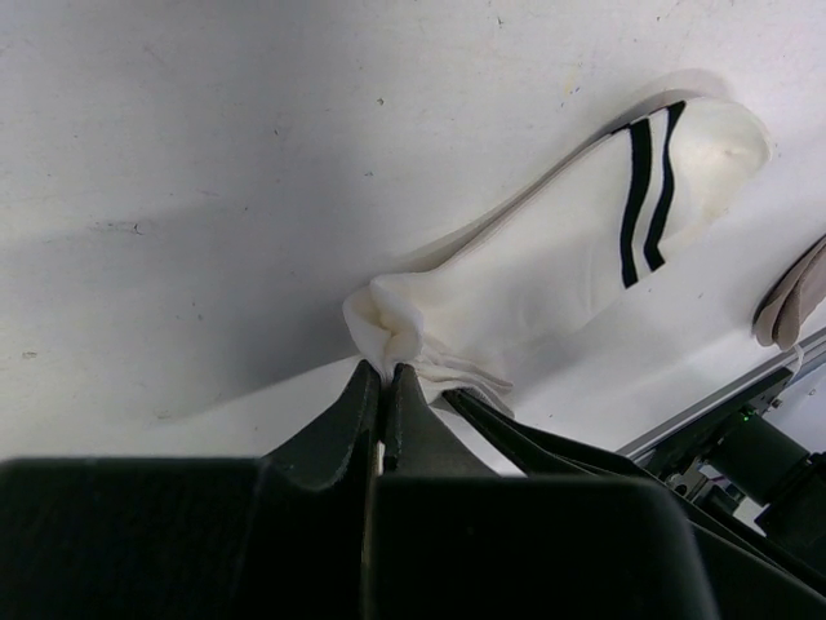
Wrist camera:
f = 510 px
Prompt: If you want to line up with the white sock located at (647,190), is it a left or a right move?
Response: right

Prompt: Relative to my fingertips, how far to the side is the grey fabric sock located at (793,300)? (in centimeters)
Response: 26.1 cm right or so.

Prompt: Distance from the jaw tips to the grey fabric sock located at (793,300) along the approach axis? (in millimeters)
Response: Roughly 143 mm ahead of the tips.

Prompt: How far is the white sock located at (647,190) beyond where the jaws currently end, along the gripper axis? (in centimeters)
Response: About 7.2 cm along the axis.

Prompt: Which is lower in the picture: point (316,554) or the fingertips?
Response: Point (316,554) is lower in the picture.

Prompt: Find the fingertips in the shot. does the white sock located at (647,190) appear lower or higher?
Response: The white sock located at (647,190) is higher in the shot.

